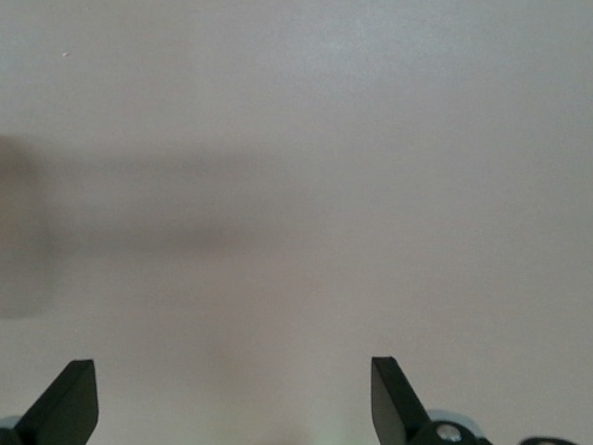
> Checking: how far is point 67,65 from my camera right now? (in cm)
53.5 cm
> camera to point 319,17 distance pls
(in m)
0.527 m
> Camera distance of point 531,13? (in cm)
53.4 cm
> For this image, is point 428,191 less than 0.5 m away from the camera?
No
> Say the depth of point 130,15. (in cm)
52.0 cm
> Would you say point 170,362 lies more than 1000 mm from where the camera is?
No
